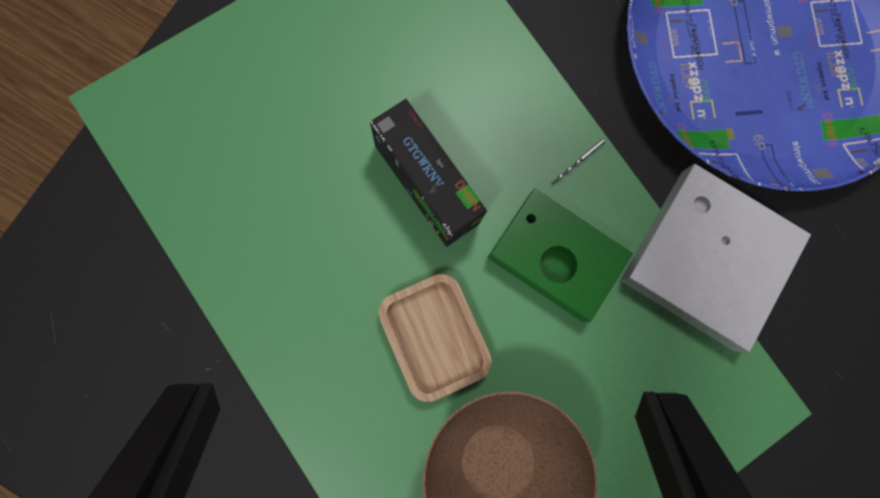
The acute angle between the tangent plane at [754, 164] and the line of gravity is 65°.
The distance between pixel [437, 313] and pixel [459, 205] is 3 in.
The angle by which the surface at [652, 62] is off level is 24°.
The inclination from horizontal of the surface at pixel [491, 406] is 61°.
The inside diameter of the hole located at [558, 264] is 1 in.
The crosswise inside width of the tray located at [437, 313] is 2 in.
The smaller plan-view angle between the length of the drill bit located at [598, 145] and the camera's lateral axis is 40°.
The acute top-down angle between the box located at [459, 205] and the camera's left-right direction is 55°.
